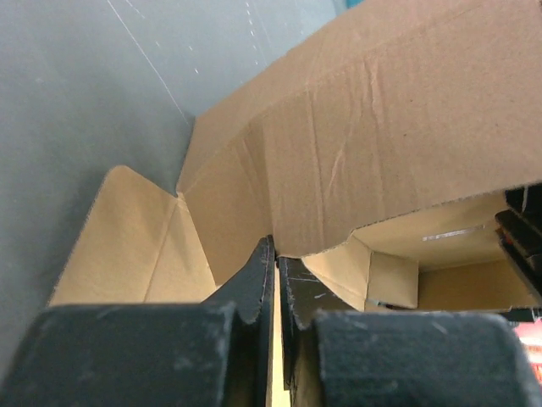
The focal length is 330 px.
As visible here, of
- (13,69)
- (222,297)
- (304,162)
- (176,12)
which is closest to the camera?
(222,297)

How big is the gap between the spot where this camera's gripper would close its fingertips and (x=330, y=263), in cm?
11.2

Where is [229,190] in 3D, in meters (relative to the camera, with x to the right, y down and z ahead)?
(-0.022, -0.006, 0.157)

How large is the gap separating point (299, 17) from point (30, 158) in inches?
12.90

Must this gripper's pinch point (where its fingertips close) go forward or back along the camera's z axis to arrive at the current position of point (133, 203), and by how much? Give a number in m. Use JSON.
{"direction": "forward", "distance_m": 0.034}

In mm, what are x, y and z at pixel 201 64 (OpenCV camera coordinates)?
(-54, -103, 243)

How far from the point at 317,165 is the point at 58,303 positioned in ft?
0.43

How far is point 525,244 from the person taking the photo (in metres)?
0.15

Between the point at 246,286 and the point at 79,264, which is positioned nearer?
the point at 246,286

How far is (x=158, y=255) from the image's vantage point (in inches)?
7.49

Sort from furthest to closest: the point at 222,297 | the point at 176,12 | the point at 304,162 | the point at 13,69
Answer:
the point at 176,12
the point at 13,69
the point at 304,162
the point at 222,297

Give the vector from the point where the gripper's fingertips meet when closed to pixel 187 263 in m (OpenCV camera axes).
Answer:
(-0.055, 0.017, 0.055)

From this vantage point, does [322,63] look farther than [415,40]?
Yes

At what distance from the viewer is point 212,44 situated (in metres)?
0.26

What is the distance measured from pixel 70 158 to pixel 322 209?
0.13 meters

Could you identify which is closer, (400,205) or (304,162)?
(400,205)

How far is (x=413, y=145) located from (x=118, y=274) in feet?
0.50

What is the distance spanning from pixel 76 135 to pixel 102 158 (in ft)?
0.05

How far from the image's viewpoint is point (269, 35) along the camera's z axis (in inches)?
12.63

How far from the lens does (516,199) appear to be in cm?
17.6

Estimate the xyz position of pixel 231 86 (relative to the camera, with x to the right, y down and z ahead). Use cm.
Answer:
(-3.5, -9.4, 26.4)

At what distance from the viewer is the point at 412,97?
0.333 feet

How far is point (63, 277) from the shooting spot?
0.496 ft

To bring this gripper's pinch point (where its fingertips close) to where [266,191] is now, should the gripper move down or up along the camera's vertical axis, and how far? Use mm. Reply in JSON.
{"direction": "up", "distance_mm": 24}

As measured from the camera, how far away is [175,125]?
0.22m

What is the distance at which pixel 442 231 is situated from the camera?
0.25m

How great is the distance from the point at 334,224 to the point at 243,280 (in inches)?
1.42
